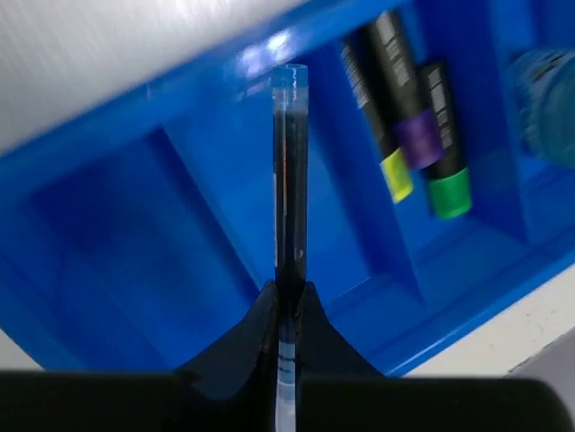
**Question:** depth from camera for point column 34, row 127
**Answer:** Approx. 233 millimeters

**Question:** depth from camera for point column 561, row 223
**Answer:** Approx. 295 millimeters

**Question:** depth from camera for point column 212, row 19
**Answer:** Approx. 240 millimeters

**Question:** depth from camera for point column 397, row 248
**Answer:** Approx. 274 millimeters

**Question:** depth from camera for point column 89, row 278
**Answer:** Approx. 260 millimeters

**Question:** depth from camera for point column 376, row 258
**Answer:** Approx. 321 millimeters

